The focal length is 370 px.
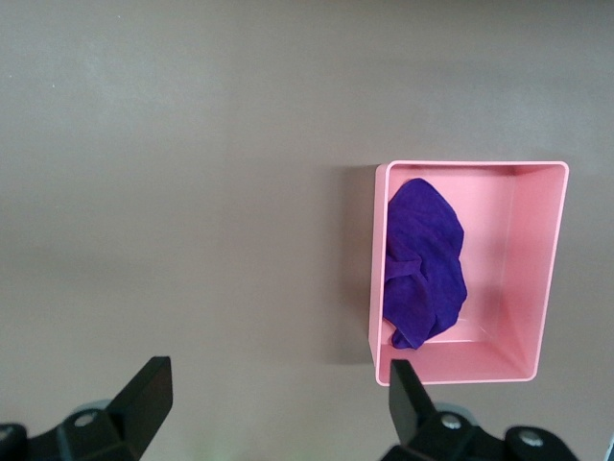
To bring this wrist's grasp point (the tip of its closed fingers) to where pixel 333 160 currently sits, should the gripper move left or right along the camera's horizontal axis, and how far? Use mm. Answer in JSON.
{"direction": "right", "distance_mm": 47}

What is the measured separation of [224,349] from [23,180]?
40.0 centimetres

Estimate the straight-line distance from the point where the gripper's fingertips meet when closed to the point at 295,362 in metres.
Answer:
0.50

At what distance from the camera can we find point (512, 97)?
21.61 inches

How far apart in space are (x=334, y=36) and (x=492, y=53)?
232 millimetres

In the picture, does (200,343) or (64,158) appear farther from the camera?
(200,343)

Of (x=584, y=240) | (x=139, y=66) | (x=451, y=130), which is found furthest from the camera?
(x=584, y=240)

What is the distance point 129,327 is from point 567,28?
0.81m

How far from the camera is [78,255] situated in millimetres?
574

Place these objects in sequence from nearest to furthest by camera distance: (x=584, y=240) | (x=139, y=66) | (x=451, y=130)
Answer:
1. (x=139, y=66)
2. (x=451, y=130)
3. (x=584, y=240)

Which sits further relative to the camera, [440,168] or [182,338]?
[182,338]

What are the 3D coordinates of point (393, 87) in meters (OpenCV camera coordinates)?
(0.123, -0.210, 0.539)

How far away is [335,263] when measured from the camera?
596mm

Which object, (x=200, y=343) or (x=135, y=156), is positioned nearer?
(x=135, y=156)

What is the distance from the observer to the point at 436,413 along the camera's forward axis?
0.369 feet

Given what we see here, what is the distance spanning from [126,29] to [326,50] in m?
0.28

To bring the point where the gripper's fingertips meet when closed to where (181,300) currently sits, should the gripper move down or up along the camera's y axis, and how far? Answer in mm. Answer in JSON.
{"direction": "down", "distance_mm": 50}

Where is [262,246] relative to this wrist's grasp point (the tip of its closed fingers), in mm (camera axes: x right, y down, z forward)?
(-63, -37, 418)

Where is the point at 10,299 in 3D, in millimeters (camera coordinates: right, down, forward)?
(-476, 107, 585)

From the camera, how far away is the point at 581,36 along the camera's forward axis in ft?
1.75

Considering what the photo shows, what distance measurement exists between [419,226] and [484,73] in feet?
0.79

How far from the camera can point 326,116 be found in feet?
1.78

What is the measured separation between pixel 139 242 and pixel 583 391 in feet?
2.68

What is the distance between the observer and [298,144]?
0.55 meters

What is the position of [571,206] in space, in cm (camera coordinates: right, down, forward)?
(42.1, -4.2, 59.1)

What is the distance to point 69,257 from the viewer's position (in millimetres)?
574

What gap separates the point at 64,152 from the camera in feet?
1.76
